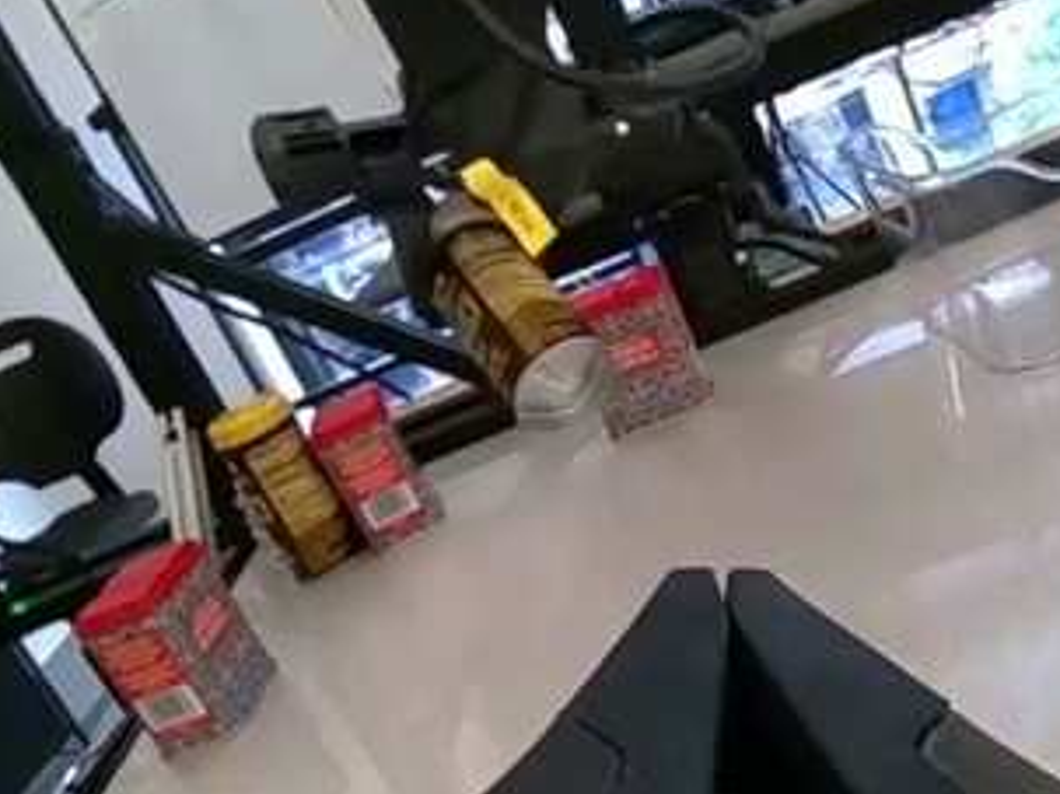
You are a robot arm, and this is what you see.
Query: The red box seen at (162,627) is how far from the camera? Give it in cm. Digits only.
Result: 51.8
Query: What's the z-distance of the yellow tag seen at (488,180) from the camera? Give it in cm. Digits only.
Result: 48.0
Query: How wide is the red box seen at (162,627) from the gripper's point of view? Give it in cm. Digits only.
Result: 6.8
